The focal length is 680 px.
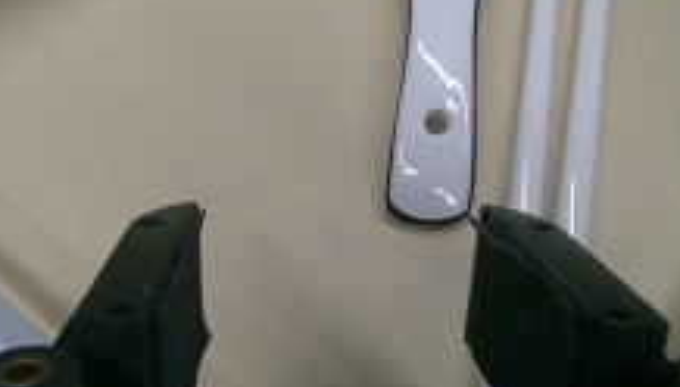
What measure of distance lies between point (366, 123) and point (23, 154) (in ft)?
0.346

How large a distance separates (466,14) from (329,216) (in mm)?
74

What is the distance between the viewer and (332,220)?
0.196 metres

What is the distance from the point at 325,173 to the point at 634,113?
91 millimetres

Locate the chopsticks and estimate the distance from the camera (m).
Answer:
(538, 95), 0.205 m

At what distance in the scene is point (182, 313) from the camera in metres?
0.085

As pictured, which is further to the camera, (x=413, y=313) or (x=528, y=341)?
(x=413, y=313)

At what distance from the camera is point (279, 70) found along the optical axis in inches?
8.36

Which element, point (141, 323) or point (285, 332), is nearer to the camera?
point (141, 323)

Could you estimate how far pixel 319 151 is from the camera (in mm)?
203

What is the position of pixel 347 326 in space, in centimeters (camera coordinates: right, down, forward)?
(0.2, 3.7, 18.6)

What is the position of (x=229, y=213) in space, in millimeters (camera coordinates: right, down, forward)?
(-33, 6, 196)

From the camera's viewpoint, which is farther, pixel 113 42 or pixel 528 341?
pixel 113 42

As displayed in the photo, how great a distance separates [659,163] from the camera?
20.1cm

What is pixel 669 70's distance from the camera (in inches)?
8.36

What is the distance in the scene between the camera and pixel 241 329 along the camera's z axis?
0.606ft

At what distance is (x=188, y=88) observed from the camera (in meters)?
0.210

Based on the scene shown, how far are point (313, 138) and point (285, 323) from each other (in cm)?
5.6
